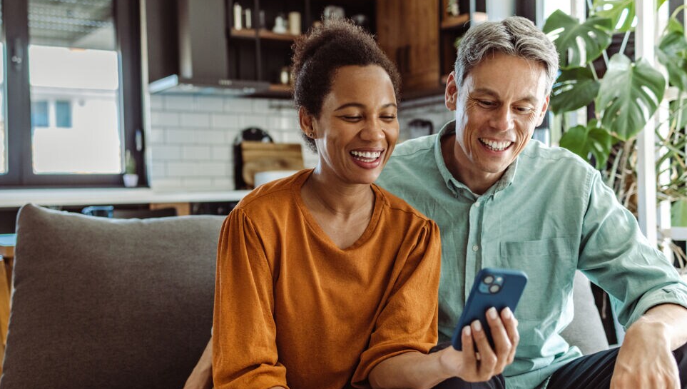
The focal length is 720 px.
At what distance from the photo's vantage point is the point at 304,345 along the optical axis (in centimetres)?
136

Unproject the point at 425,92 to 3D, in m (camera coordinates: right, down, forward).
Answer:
(0.61, -0.75, 5.37)

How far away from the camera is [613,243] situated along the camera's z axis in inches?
63.7

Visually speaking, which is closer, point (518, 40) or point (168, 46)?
point (518, 40)

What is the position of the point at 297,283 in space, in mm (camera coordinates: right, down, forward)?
(-87, 167, 1359)

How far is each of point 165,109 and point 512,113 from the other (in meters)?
4.04

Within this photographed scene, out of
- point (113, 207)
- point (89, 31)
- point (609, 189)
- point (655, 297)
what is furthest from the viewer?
point (89, 31)

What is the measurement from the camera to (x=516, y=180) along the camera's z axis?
1.70 metres

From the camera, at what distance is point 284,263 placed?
1346mm

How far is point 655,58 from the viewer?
295 centimetres

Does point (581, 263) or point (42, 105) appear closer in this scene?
point (581, 263)

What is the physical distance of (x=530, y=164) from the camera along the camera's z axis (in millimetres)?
1727

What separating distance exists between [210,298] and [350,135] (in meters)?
0.65

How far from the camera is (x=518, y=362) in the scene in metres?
1.60

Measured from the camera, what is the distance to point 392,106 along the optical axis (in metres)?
1.41

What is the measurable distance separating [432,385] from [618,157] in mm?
2105

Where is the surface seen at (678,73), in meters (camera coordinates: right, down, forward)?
(1.34, -0.48, 2.91)

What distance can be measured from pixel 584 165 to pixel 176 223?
103 cm

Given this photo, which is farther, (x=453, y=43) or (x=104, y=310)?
(x=453, y=43)

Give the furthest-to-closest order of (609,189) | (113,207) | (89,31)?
(89,31) > (113,207) > (609,189)

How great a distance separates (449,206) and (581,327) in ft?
1.93

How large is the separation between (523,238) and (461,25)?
3831 millimetres

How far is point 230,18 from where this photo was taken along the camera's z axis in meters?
5.33
